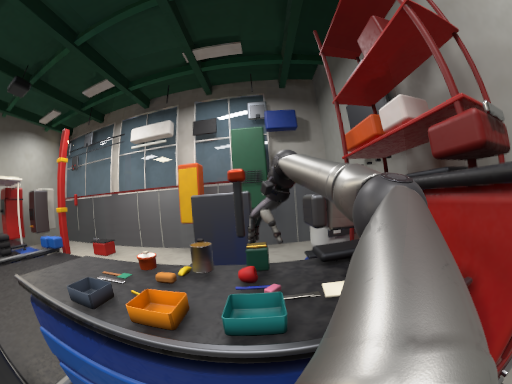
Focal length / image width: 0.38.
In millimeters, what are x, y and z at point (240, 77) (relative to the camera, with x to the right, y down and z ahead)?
(-453, -3347, 4973)

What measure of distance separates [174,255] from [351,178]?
4.790 metres

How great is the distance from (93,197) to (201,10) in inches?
258.16

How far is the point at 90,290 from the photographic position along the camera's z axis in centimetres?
42.6

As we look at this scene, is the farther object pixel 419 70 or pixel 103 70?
pixel 103 70

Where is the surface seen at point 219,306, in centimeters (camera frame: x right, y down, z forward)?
(-9.7, 30.3, 44.5)

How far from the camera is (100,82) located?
3.331m

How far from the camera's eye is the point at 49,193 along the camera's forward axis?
3.747 m

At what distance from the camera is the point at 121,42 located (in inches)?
101.30

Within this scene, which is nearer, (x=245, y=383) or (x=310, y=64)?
(x=245, y=383)

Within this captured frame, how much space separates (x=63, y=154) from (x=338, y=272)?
21.371 feet

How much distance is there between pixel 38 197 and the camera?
3.009 m

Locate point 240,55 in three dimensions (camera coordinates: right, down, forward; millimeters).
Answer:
(-385, -3389, 3973)

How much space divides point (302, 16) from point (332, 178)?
14.270ft

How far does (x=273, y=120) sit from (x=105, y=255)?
18.593ft

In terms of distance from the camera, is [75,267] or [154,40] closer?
[75,267]

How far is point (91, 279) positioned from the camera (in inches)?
17.18

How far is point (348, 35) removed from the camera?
1620 mm

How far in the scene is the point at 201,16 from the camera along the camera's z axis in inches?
100.17

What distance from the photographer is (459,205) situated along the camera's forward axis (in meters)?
0.344

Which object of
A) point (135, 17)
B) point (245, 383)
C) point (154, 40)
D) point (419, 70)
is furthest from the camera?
point (154, 40)

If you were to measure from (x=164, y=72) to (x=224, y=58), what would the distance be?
1.615 m

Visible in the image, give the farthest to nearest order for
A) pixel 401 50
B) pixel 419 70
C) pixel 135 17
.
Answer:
pixel 135 17 → pixel 419 70 → pixel 401 50
